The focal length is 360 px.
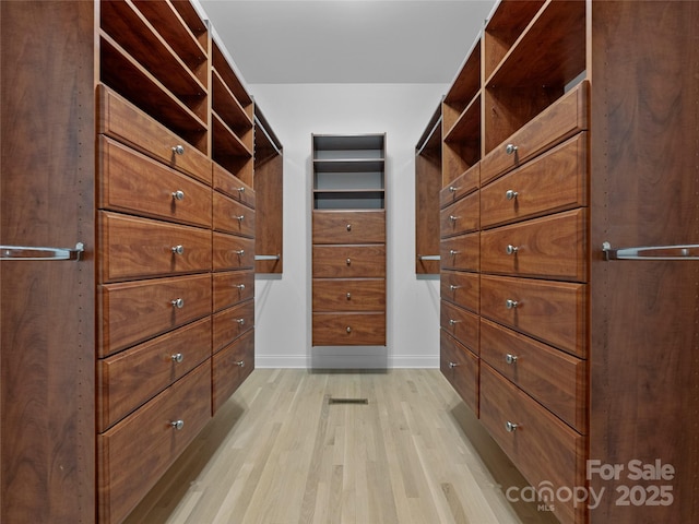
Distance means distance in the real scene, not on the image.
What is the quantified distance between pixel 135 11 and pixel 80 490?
129 centimetres

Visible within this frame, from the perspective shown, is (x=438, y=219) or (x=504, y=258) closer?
(x=504, y=258)

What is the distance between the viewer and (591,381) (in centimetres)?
81

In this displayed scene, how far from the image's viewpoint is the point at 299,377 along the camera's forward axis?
266 cm

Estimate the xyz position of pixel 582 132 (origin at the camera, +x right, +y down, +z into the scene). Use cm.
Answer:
(54, -30, 83)

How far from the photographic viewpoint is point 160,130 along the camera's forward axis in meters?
1.09

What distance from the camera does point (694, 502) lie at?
837 mm

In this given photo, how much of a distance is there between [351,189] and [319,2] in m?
1.18

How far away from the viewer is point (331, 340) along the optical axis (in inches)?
99.5

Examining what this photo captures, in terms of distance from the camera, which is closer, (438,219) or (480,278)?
(480,278)

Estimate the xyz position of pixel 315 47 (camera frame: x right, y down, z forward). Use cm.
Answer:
(-24, -147, 246)

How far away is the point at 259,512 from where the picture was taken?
3.87ft

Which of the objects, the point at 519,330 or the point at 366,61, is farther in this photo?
the point at 366,61

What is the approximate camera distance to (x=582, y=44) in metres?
1.27

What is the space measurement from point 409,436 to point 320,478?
53 cm

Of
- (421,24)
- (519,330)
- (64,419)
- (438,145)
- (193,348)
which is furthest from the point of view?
(438,145)

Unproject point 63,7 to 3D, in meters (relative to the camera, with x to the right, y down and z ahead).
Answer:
(-0.68, -0.60, 0.85)

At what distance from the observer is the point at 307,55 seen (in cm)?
254

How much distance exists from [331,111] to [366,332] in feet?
5.79

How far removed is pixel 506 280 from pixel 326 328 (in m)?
1.54

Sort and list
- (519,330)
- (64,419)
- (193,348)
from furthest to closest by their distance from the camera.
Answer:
1. (193,348)
2. (519,330)
3. (64,419)

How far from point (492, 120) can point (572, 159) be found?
0.76 metres

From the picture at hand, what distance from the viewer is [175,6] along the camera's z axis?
1.39 meters
